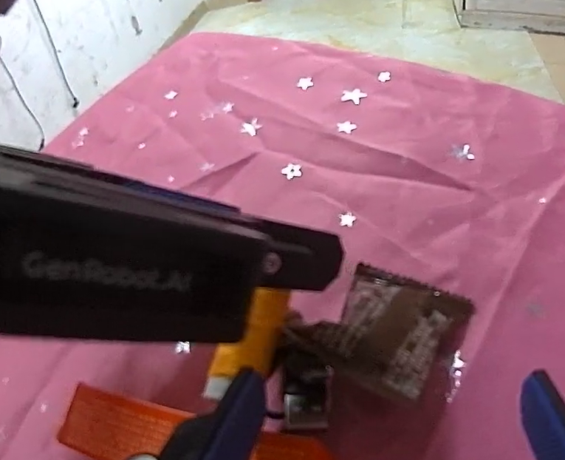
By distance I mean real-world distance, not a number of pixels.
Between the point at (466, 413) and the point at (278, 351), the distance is 6.5 cm.
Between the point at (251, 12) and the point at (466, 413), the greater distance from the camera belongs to the point at (251, 12).
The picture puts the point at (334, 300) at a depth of 17.1 cm.
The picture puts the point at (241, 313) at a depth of 8.1 cm.
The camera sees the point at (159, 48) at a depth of 218.7 cm.
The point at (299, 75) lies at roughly 29.0 cm from the camera.
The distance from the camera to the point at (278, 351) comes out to 14.1 cm.
